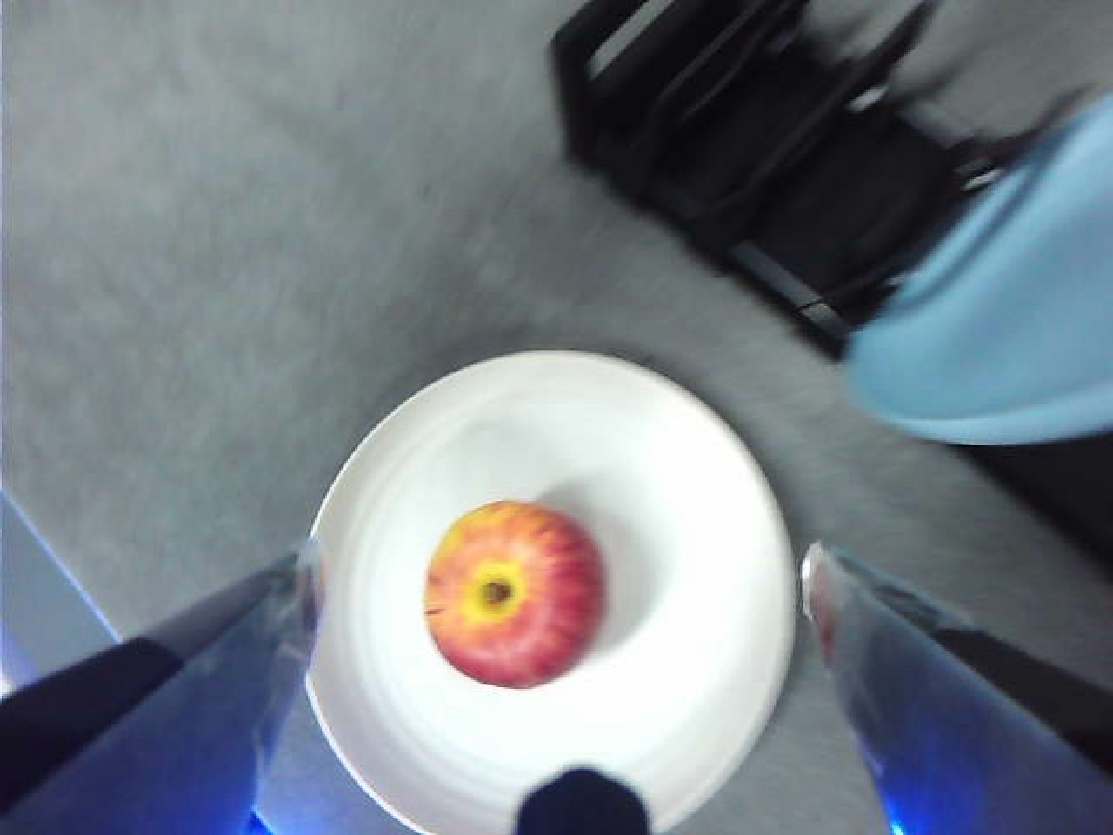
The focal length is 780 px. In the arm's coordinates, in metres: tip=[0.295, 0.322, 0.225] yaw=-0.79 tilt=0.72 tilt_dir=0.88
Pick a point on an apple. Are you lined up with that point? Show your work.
Apple: pixel (515, 573)
Spot straight below the gripper: (600, 636)
Error right in the image ~ -0.030 m
Error up in the image ~ 0.020 m
Image right, in the arm's axes = (cos(yaw), sin(yaw)) = (cos(-0.79), sin(-0.79)) = (0.704, -0.710)
Image up, in the arm's axes = (-sin(yaw), cos(yaw)) = (0.710, 0.704)
Move = error right * image right + error up * image up = -0.030 * (0.704, -0.710) + 0.020 * (0.710, 0.704) = (-0.007, 0.035) m
Target = tip + move = (0.295, 0.322) + (-0.007, 0.035) = (0.288, 0.357) m
Distance to move = sqrt((-0.007)**2 + 0.035**2) = 0.036 m
Lined up (within 0.02 m)? 0.036 >= 0.02, so no
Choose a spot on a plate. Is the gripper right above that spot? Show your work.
Plate: pixel (588, 435)
Spot straight below the gripper: (600, 636)
Error right in the image ~ -0.007 m
Error up in the image ~ 0.090 m
Image right, in the arm's axes = (cos(yaw), sin(yaw)) = (cos(-0.79), sin(-0.79)) = (0.704, -0.710)
Image up, in the arm's axes = (-sin(yaw), cos(yaw)) = (0.710, 0.704)
Move = error right * image right + error up * image up = -0.007 * (0.704, -0.710) + 0.090 * (0.710, 0.704) = (0.059, 0.068) m
Target = tip + move = (0.295, 0.322) + (0.059, 0.068) = (0.354, 0.390) m
Distance to move = sqrt(0.059**2 + 0.068**2) = 0.090 m
Lined up (within 0.02 m)? 0.090 >= 0.02, so no
